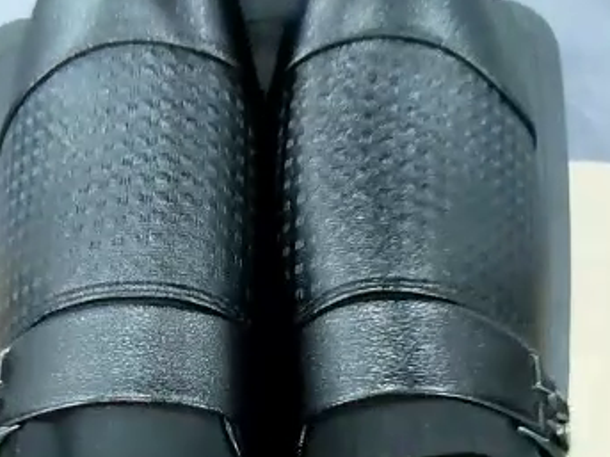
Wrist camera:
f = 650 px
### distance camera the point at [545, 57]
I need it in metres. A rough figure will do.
0.22

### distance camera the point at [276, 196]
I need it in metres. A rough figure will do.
0.16

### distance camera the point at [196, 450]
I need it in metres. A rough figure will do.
0.12

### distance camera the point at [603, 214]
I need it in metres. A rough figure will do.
0.33

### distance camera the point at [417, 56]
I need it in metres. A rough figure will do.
0.16

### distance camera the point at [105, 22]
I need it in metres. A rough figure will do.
0.16

